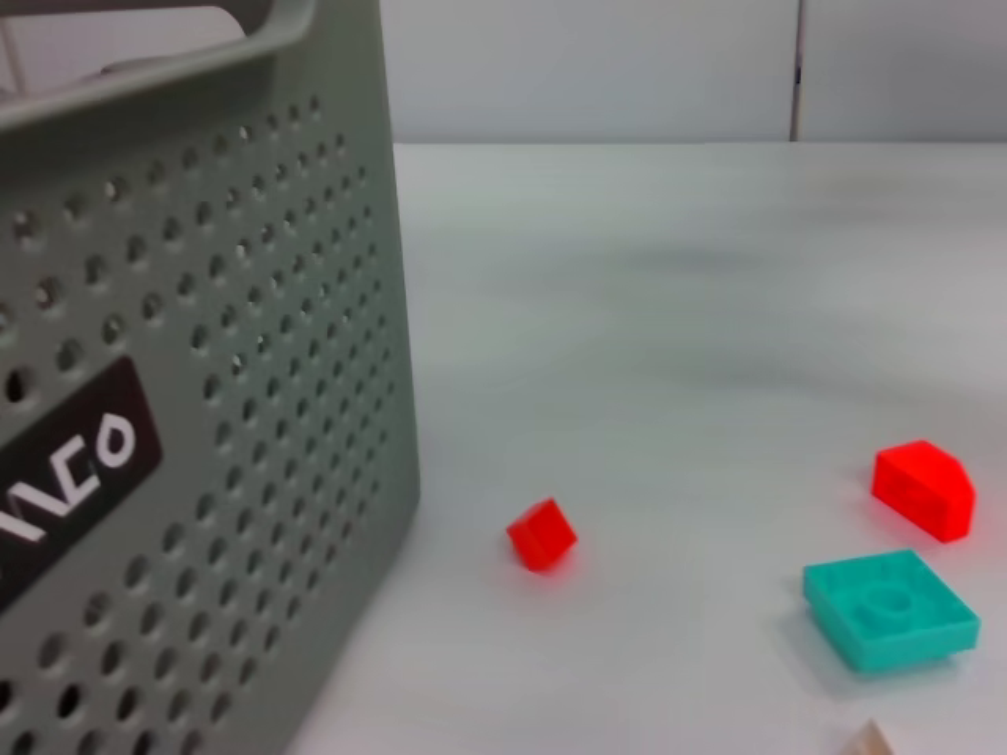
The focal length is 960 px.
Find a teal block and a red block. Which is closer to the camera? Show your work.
Teal block: pixel (886, 612), depth ≈ 24.7 cm
Red block: pixel (921, 480), depth ≈ 29.3 cm
Compare the depths: 24.7 < 29.3
Closer to the camera: teal block
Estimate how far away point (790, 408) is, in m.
0.37
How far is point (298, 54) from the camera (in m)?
0.20
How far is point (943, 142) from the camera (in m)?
0.73
